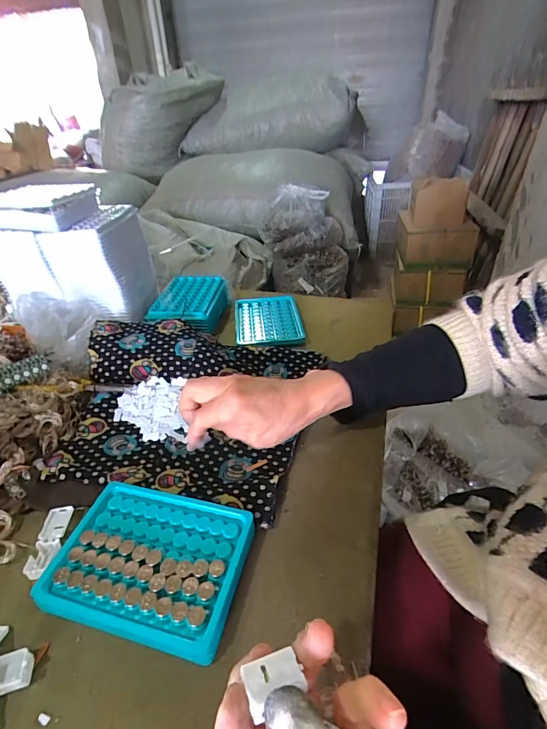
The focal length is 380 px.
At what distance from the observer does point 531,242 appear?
47.19 inches

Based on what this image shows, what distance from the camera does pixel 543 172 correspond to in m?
1.20

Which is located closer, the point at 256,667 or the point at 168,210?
the point at 256,667

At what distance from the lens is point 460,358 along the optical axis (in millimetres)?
359

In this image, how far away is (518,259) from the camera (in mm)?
1266

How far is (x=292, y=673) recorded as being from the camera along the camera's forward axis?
17.2 cm

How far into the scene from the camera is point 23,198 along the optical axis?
525 mm

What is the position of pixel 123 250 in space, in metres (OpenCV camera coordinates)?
(-0.216, -0.164, 0.540)

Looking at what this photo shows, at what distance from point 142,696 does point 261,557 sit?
10.8 centimetres

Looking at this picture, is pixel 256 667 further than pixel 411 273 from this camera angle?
No

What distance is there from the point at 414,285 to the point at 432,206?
1.129 feet

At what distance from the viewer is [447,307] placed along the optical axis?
181.3 cm

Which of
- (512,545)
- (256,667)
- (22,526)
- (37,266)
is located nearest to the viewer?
(256,667)

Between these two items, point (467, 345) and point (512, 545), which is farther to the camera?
point (467, 345)

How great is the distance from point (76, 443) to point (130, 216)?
330 mm

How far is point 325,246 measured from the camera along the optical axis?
5.461 ft

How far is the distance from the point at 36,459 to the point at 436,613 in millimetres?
404

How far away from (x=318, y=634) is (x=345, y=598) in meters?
0.11

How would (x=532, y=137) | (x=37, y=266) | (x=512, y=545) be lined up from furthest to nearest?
(x=532, y=137) > (x=37, y=266) > (x=512, y=545)

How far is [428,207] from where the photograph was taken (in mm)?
1554

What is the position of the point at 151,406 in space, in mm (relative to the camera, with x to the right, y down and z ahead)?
(-138, 47, 425)

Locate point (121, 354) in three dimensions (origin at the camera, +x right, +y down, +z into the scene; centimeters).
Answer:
(-18.4, -1.2, 45.3)

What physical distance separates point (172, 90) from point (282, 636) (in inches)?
106.37
